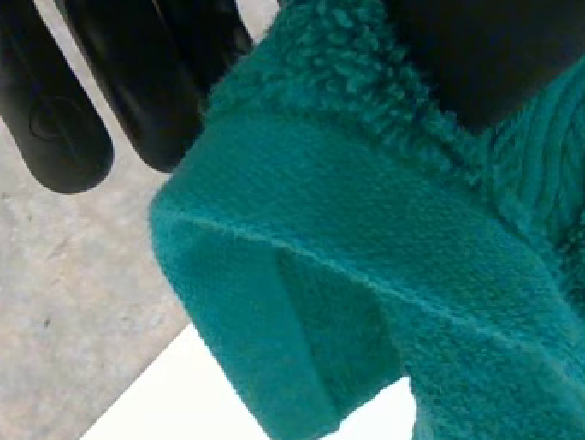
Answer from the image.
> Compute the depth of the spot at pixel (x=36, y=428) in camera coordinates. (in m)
0.607m
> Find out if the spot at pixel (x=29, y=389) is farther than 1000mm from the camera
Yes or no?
no
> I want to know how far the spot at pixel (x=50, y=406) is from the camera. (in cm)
61.2cm
